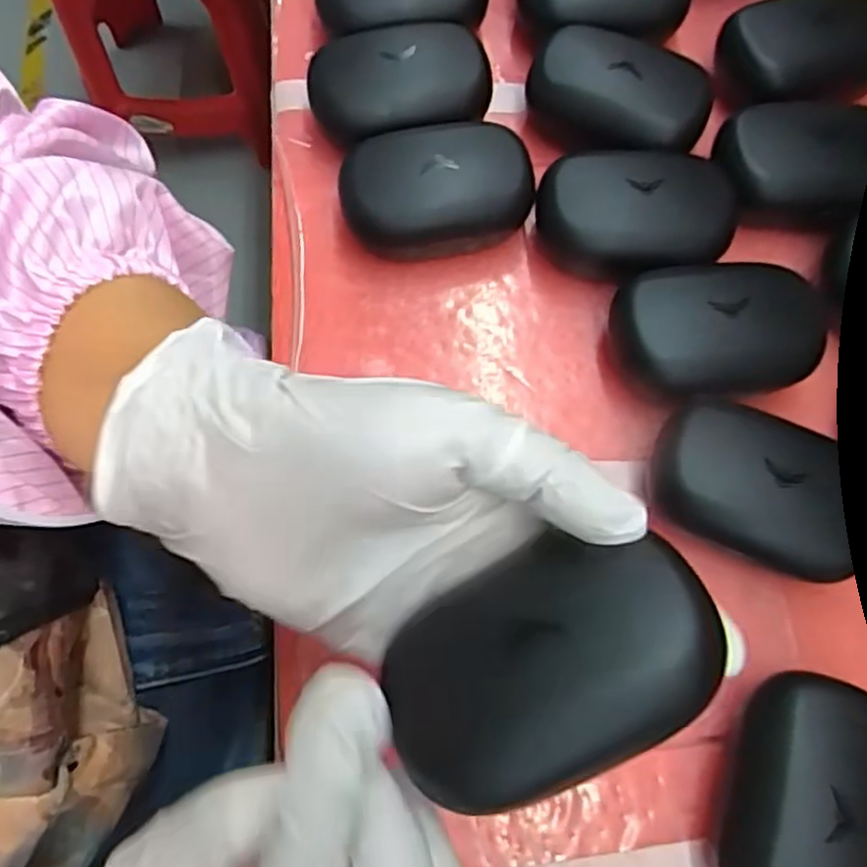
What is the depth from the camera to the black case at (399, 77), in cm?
33.2
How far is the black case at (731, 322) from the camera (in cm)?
29.1
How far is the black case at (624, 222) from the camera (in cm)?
30.9
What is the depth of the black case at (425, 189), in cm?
31.2
